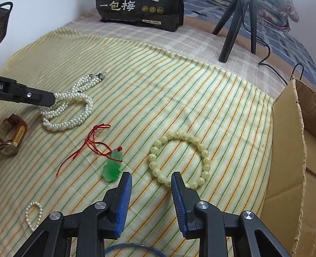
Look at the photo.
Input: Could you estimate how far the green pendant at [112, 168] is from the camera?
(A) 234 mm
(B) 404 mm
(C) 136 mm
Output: (C) 136 mm
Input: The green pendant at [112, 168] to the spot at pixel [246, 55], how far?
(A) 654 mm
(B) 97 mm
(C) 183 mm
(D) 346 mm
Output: (D) 346 mm
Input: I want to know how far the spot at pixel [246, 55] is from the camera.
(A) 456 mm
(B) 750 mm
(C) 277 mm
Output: (C) 277 mm
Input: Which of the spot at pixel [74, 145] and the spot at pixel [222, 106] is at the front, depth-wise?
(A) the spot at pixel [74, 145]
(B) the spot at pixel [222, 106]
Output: (A) the spot at pixel [74, 145]
